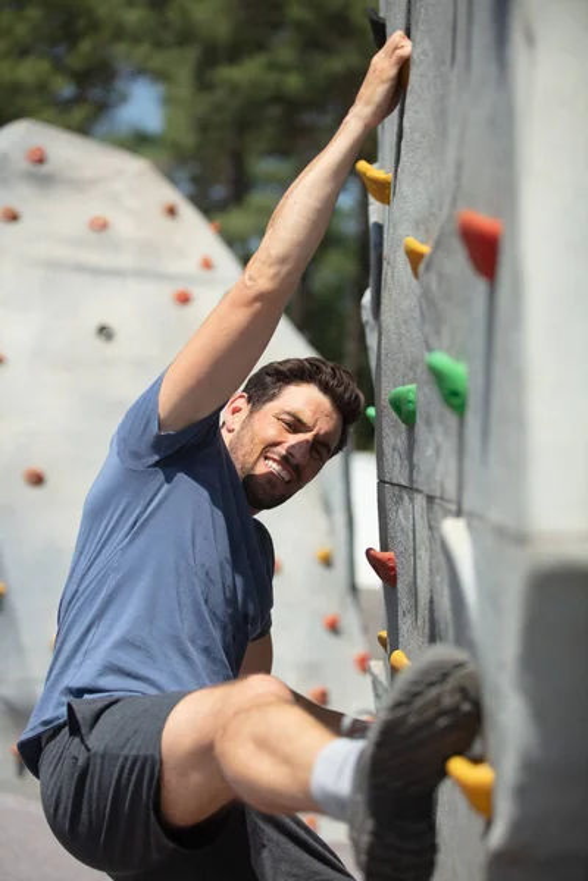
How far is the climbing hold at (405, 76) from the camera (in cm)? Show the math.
Opposite edges: (409, 57), (404, 91)
True span ~ 6.2 cm
Apparent span = sqrt((409 - 404)**2 + (91 - 57)**2) = 34 px
Focal length ~ 1230 px
Depth = focal length * true span / apparent span = 1230 * 6.2 / 34 = 224.3 cm
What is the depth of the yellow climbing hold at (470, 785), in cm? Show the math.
Opposite edges: (448, 761), (491, 818)
True span ~ 8.7 cm
Apparent span = sqrt((491 - 448)**2 + (818 - 761)**2) = 71 px
Depth = focal length * true span / apparent span = 1230 * 8.7 / 71 = 150.7 cm
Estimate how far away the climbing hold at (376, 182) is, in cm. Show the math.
Opposite edges: (359, 160), (389, 205)
True span ~ 10.9 cm
Apparent span = sqrt((389 - 359)**2 + (205 - 160)**2) = 54 px
Depth = focal length * true span / apparent span = 1230 * 10.9 / 54 = 248.3 cm
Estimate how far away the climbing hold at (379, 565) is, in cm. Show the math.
Opposite edges: (391, 551), (391, 587)
True span ~ 7.6 cm
Apparent span = 587 - 551 = 36 px
Depth = focal length * true span / apparent span = 1230 * 7.6 / 36 = 259.7 cm
